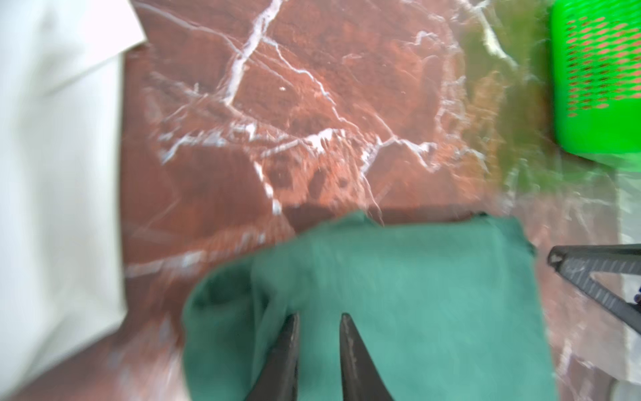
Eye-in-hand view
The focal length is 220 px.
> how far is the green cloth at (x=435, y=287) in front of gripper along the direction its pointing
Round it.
5 centimeters.
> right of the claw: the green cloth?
Yes.
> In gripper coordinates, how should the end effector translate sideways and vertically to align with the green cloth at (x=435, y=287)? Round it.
Right 8 centimeters and down 3 centimeters.
